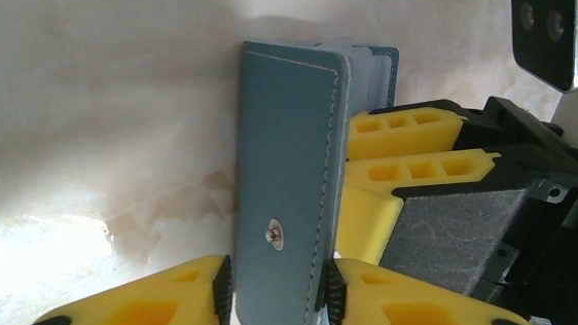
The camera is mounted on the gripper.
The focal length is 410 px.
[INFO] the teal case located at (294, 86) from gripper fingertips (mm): 48
